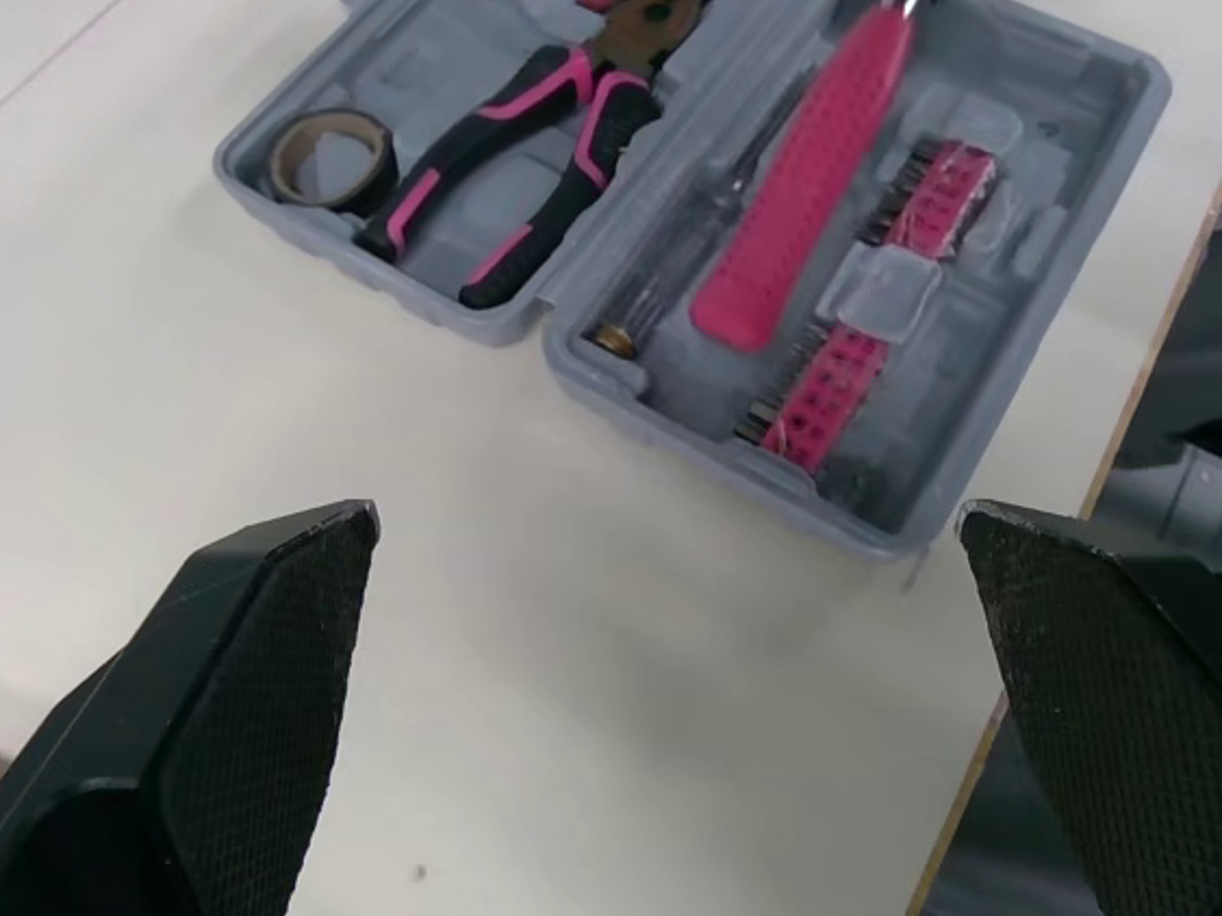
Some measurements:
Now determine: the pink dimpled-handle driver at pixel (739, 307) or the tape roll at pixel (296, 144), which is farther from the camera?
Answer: The tape roll
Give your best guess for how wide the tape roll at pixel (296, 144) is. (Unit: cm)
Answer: 4 centimetres
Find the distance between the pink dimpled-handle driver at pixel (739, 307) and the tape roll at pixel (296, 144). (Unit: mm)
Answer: 160 millimetres
